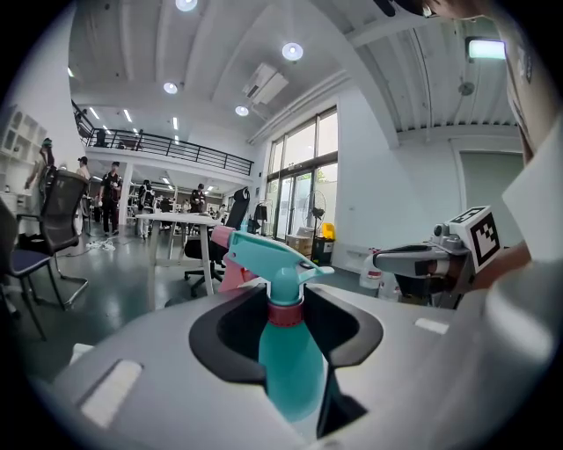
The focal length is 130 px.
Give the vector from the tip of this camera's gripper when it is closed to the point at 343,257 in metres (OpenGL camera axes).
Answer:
(1.167, -0.635, -2.333)

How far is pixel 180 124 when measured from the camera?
4128 mm

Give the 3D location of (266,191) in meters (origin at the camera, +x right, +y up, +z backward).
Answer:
(-0.753, 1.367, -5.551)

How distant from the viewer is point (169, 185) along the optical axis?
526.6 centimetres

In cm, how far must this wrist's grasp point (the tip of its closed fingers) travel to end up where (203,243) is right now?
95.7

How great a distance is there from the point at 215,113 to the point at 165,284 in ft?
22.703

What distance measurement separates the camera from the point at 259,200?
213.25 inches

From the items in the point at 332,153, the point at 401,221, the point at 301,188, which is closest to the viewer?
the point at 401,221

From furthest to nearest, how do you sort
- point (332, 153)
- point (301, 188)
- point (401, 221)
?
point (301, 188)
point (332, 153)
point (401, 221)

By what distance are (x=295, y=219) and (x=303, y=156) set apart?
2114 millimetres

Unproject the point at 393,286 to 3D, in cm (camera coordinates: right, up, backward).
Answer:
(132.3, -76.2, -124.4)

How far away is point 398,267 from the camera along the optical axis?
142 millimetres

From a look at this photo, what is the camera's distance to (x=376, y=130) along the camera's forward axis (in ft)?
6.749

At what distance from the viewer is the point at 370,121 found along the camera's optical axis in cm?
213.4

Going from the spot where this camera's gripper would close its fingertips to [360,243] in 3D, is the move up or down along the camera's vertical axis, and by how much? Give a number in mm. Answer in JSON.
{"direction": "down", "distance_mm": 348}

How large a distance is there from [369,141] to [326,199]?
1.689m

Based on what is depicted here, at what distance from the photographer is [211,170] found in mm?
4930

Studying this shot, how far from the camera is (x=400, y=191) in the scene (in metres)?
1.816

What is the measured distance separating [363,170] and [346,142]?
867 millimetres

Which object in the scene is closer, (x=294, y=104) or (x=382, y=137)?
(x=382, y=137)

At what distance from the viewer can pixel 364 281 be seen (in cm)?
158.7

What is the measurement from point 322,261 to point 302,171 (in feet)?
9.234

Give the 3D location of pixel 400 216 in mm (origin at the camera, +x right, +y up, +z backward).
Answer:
(1972, 109, -1819)

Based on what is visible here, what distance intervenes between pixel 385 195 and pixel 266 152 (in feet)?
16.342

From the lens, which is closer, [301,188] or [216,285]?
[216,285]

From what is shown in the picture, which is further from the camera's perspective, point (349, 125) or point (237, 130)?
point (237, 130)

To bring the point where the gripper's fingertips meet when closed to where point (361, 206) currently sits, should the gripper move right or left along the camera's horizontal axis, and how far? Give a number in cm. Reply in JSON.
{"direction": "right", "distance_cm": 151.2}
